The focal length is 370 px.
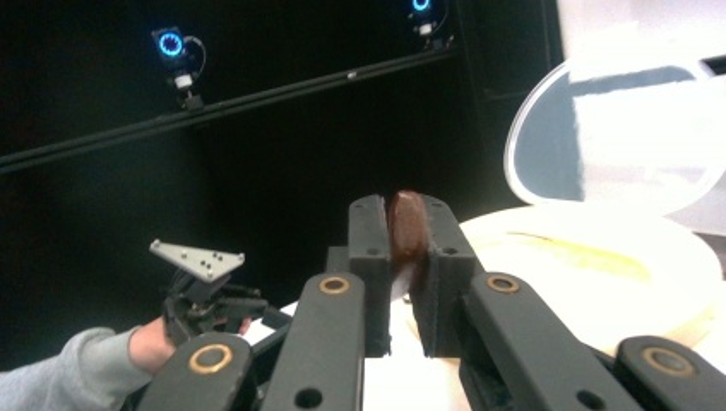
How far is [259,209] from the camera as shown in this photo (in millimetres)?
1291

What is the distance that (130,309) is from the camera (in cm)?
114.4

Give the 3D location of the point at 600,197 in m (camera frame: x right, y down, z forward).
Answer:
(0.184, -0.006, 0.287)

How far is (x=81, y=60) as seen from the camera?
3.163 feet

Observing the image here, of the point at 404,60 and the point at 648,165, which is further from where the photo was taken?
the point at 404,60

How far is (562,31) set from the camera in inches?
60.89

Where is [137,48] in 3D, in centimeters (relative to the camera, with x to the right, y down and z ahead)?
(-61.7, -42.9, 101.5)

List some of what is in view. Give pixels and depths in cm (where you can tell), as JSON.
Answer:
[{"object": "pot", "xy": [600, 274], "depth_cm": 26.3}, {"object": "spoon", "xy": [408, 225]}]

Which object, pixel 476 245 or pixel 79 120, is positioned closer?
pixel 476 245

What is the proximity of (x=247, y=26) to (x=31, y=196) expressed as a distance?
75.7 cm

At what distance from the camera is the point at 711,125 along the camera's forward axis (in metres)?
0.223

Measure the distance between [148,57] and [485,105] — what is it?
121.0cm

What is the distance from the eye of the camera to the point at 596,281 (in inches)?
10.14

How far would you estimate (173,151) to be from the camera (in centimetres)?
111.8

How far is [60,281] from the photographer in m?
1.051

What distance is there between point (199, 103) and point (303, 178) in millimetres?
419

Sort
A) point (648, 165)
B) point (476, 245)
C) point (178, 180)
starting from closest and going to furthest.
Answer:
point (648, 165) < point (476, 245) < point (178, 180)

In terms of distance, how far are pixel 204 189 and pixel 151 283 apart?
1.100 ft
